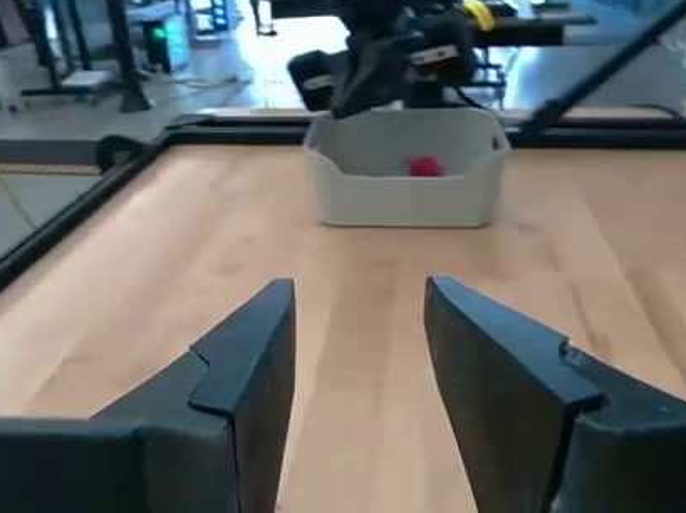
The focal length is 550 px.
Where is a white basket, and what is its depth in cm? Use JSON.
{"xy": [361, 150], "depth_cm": 62.6}
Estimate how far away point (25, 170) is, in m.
3.164
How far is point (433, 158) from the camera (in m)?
0.620
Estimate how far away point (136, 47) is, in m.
4.656
